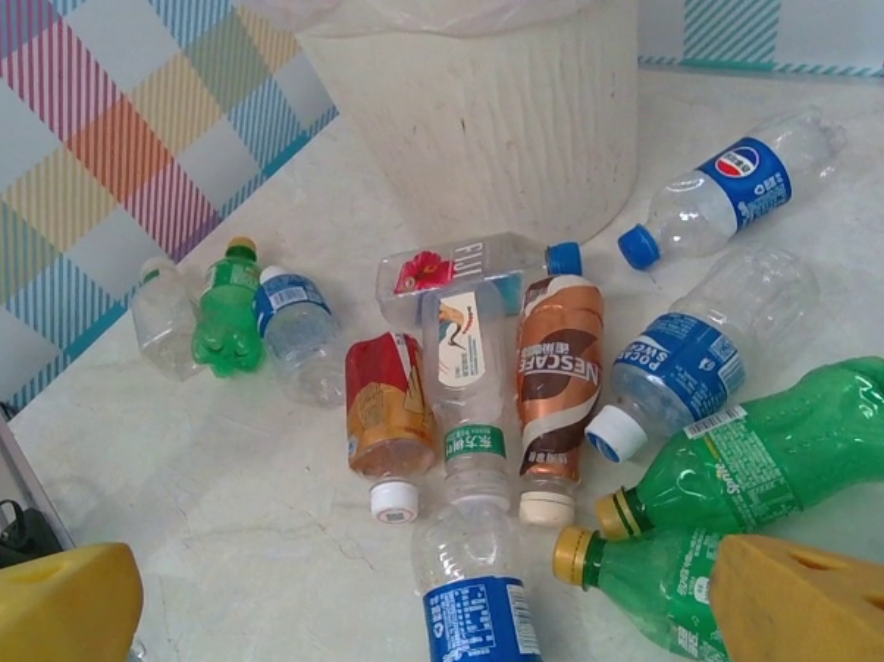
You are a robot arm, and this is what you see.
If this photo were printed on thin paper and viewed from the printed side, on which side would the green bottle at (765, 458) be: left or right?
Right.

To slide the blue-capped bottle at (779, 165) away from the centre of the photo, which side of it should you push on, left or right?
Left.

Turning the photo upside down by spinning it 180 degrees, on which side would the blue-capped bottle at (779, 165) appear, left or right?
Left.

